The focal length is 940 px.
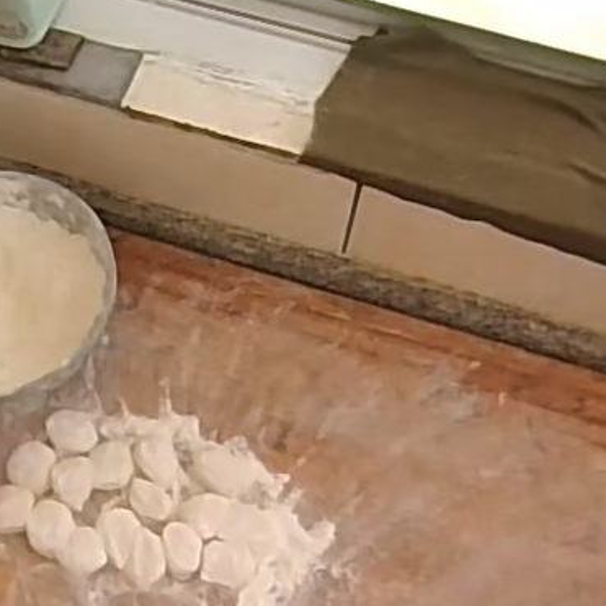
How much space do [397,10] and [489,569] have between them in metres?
0.369

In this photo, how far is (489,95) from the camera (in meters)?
0.632

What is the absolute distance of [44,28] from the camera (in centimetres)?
61.2

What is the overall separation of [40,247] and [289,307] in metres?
0.185

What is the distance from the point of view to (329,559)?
608mm

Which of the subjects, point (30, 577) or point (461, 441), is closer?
point (30, 577)

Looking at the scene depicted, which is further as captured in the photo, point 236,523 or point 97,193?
point 97,193

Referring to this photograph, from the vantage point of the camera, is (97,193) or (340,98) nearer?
(340,98)

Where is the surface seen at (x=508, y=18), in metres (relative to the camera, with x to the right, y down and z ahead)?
(0.129, -0.181, 0.633)

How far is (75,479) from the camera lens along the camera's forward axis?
2.001ft

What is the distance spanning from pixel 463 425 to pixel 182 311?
213 millimetres

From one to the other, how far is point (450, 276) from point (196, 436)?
0.216 metres

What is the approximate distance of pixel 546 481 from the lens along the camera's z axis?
644 mm

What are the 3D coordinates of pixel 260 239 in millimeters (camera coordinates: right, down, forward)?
(-32, -46, 694)

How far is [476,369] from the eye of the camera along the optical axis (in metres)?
0.678

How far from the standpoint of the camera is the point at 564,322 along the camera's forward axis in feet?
2.278

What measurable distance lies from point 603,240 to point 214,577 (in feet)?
1.032

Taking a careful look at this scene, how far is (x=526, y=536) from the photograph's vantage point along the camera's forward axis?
62.5cm

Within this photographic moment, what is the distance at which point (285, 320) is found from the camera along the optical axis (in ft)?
2.246

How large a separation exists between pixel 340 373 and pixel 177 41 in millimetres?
253

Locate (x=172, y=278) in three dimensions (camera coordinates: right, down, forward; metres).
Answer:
(-0.098, -0.018, 0.693)
